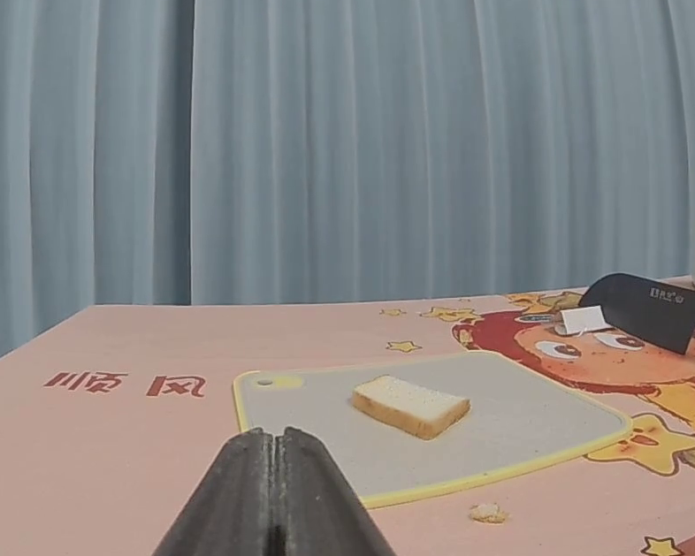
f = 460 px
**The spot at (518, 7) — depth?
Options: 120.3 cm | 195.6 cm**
120.3 cm

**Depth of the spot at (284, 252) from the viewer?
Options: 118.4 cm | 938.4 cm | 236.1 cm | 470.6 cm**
118.4 cm

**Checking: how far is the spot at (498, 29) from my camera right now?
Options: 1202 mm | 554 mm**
1202 mm

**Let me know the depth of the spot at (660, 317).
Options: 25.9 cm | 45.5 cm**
45.5 cm

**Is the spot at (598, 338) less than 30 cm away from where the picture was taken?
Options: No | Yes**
No

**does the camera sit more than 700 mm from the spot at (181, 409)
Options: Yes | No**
No

